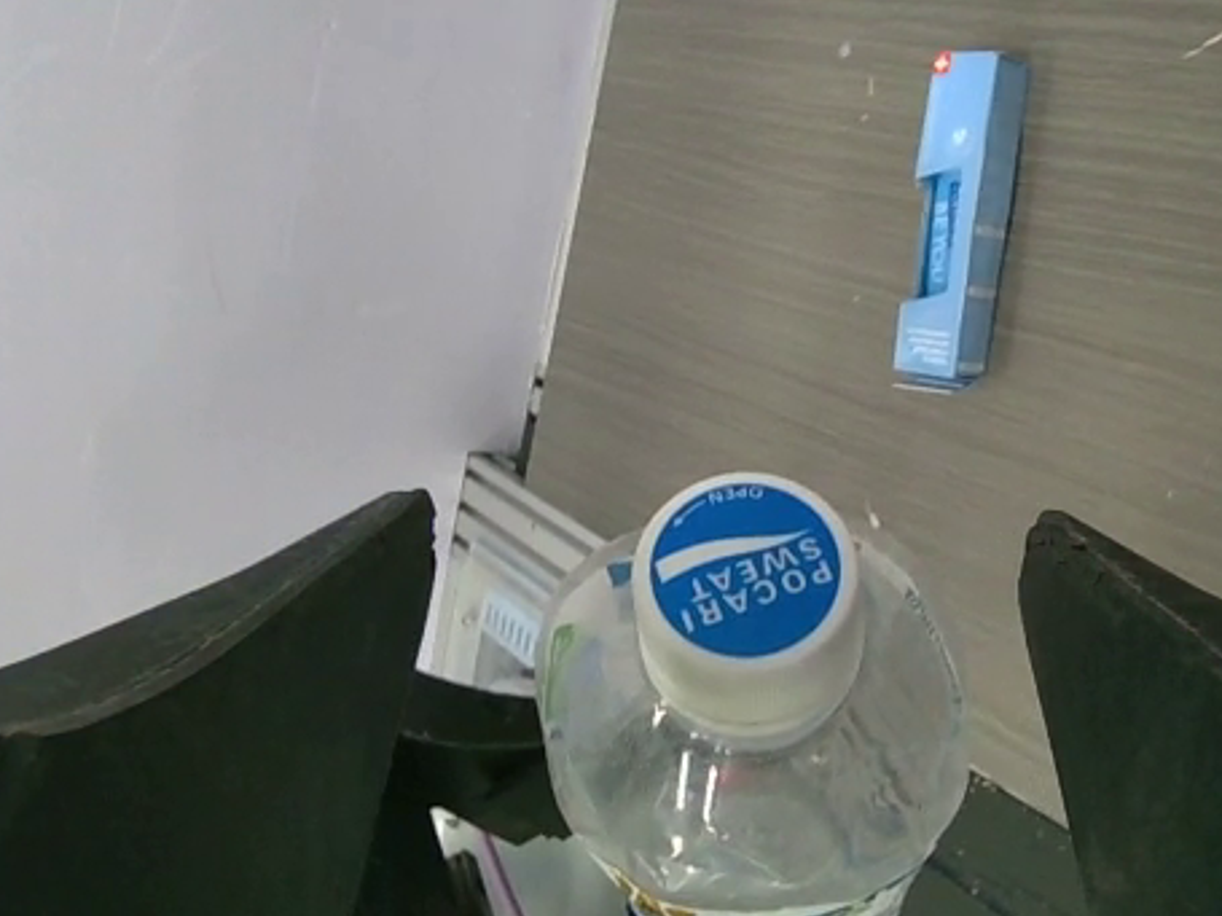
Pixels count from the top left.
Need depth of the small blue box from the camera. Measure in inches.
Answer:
20 inches.
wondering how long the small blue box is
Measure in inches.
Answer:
6 inches.
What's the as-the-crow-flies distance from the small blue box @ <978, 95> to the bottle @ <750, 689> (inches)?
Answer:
17 inches.
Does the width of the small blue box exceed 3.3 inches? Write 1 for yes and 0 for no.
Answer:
0
